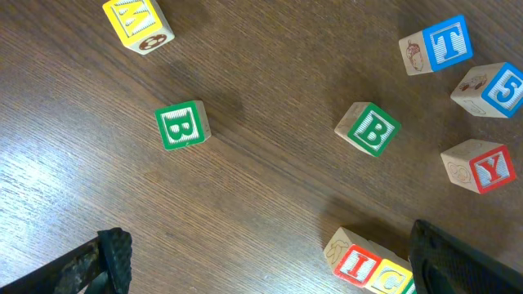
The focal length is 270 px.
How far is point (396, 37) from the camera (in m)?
0.21
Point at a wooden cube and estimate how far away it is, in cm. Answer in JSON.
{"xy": [476, 160], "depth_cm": 20.0}
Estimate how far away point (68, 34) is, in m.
0.20
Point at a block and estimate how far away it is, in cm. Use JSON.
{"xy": [487, 93], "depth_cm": 19.1}
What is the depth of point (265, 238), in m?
0.24
